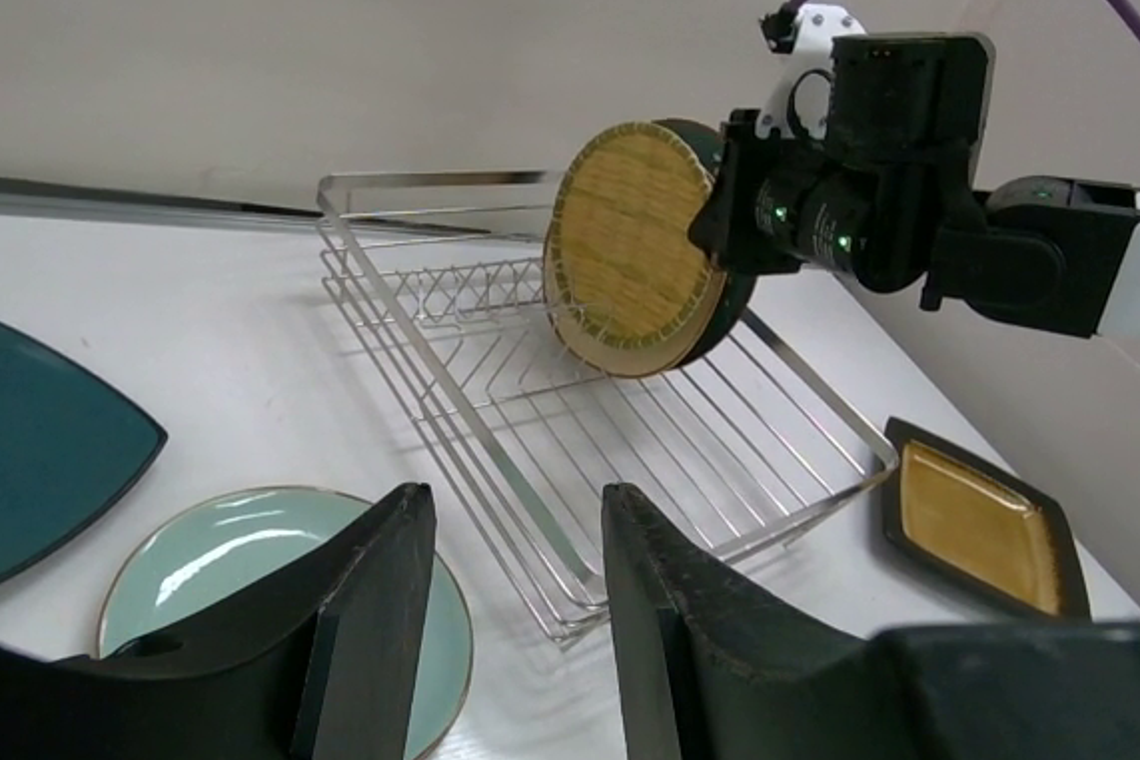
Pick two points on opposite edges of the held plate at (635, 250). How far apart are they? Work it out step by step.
Real size ≈ 20.3 cm
Edges: (611, 128), (669, 367)
Apparent size = √((669 - 611)² + (367 - 128)²) = 246 px
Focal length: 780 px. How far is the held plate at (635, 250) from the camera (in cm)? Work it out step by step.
Distance from the camera = focal length × real size / apparent size = 780 × 20.3 / 246 = 64.4 cm
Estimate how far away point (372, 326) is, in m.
0.662
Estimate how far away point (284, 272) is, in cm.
67.4
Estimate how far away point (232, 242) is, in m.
0.681
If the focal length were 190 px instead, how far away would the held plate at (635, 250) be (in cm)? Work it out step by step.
Distance from the camera = focal length × real size / apparent size = 190 × 20.3 / 246 = 15.7 cm
